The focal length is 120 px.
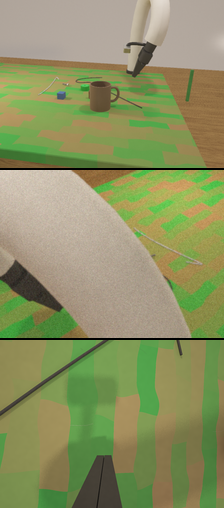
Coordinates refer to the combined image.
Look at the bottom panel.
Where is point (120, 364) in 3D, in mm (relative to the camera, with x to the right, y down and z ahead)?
(15, -100, 199)

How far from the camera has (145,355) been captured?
0.212m

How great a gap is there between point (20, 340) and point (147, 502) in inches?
12.67

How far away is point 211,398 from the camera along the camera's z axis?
0.826ft

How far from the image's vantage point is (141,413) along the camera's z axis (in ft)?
0.684

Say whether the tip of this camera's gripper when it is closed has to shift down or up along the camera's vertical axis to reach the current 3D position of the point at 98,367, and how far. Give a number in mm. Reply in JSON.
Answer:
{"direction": "up", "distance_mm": 130}

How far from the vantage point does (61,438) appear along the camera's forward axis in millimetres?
174

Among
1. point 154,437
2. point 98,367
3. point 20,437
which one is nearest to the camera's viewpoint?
point 20,437

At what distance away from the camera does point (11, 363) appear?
15.9 centimetres

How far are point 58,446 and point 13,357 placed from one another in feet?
0.445

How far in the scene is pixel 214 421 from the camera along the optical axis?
25.3 centimetres

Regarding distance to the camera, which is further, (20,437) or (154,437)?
(154,437)

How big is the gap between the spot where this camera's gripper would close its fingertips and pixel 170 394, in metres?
0.184

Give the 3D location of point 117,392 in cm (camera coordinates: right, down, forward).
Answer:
(0.9, -5.2, 19.7)

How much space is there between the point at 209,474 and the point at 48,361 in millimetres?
364

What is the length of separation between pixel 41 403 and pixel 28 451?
0.069 metres

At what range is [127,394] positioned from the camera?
202 millimetres

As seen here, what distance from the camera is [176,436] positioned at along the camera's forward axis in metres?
0.227

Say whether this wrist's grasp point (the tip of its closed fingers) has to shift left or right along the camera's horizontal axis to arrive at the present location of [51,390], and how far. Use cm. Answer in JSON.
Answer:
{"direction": "left", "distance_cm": 8.1}

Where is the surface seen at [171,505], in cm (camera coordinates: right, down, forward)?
(11.2, 15.3, 22.3)

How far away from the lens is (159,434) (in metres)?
0.218

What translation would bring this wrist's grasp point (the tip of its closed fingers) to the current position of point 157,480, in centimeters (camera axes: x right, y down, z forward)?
(9.1, 6.3, 9.1)

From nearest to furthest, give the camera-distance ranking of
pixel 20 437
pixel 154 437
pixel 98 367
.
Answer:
pixel 20 437 → pixel 98 367 → pixel 154 437

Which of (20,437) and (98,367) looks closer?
(20,437)

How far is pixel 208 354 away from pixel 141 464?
0.273 metres

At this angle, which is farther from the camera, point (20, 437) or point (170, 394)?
point (170, 394)

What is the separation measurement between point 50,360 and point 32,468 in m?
0.156
